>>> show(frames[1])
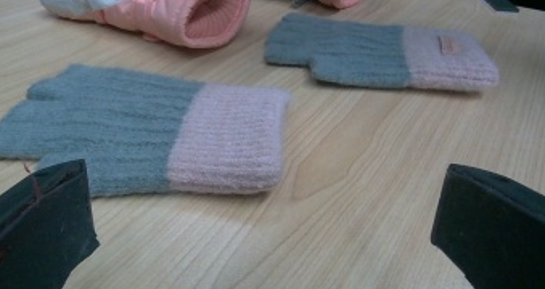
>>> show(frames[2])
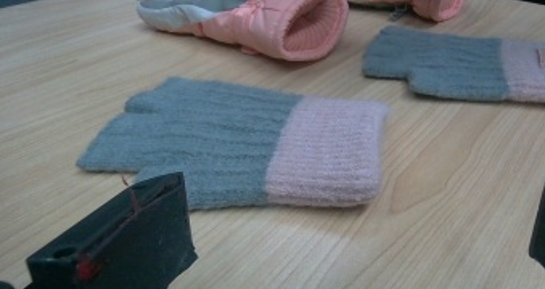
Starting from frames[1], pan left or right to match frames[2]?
left
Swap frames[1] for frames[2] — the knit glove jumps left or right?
right
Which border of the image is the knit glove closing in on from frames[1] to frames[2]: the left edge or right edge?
right edge
